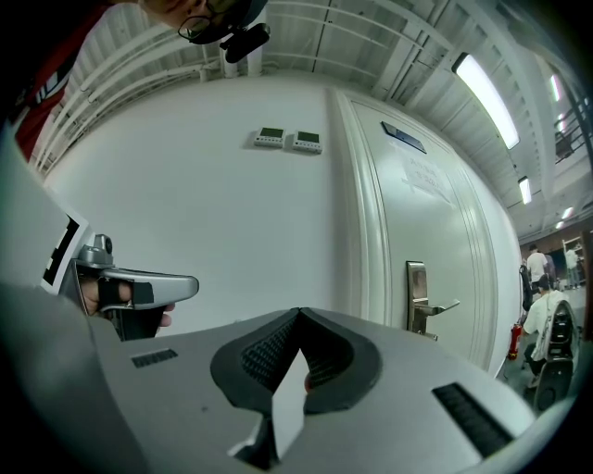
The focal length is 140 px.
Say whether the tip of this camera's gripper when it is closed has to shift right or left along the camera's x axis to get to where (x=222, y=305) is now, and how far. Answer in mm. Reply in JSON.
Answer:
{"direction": "left", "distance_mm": 136}

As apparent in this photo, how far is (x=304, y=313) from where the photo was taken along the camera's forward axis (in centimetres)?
9.7

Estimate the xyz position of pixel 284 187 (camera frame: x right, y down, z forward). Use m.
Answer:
(-0.034, -0.120, 0.323)

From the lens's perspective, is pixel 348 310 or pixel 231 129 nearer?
pixel 348 310

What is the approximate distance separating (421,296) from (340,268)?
0.842 ft

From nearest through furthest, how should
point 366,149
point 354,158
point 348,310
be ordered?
point 348,310
point 354,158
point 366,149

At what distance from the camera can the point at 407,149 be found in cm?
50.7

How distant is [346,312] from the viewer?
10.19 inches

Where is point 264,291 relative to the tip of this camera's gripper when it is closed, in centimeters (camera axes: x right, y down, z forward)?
(-5.8, 4.8, 14.3)

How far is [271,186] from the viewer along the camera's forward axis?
0.318 meters

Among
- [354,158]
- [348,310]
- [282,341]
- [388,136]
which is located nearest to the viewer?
[282,341]

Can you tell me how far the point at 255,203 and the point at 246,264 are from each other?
13.5 cm

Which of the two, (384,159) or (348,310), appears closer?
(348,310)

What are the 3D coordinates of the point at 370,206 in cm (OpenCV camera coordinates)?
(18.7, -8.1, 34.1)

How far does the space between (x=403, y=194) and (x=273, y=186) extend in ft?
1.368

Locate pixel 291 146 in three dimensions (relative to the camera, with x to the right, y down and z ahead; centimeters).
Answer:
(-2.3, -26.8, 37.0)

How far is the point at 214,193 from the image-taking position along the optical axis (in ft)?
0.952

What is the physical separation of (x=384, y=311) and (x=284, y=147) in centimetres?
50.6

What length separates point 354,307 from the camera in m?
0.252

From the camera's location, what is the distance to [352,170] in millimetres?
337

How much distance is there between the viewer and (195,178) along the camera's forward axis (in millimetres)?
295

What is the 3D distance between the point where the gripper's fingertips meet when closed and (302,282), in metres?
0.163

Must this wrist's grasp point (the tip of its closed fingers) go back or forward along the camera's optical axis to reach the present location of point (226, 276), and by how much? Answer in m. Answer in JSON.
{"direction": "forward", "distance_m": 0.138}

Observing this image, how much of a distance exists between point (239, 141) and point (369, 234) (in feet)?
1.470

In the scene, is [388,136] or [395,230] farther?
[388,136]

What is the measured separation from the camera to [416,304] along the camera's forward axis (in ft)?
0.921

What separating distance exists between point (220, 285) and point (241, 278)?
44 mm
